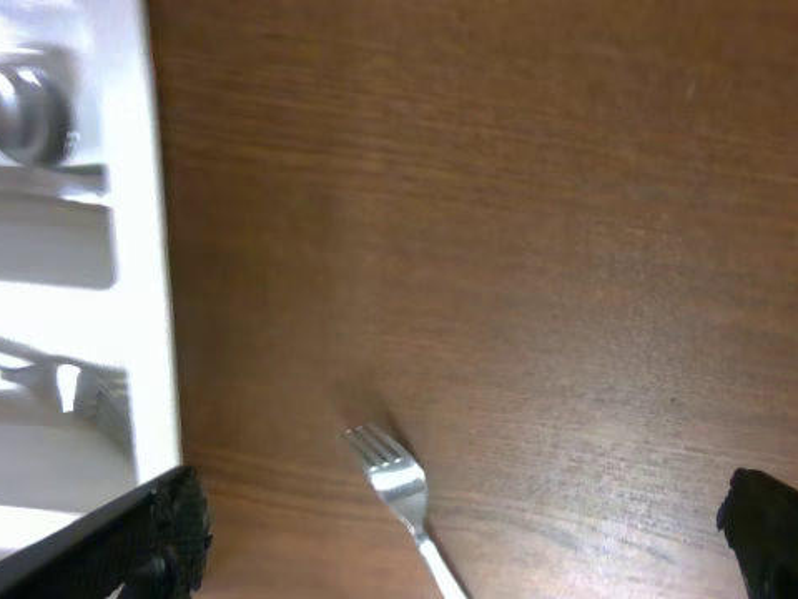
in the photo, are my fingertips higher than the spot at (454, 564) yes
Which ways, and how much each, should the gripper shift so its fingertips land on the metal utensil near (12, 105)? left 191 millimeters; up 51 millimeters; forward 165 millimeters
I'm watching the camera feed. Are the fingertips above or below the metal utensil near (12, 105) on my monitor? below
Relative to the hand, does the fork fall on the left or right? left
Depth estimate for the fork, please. 269 millimeters
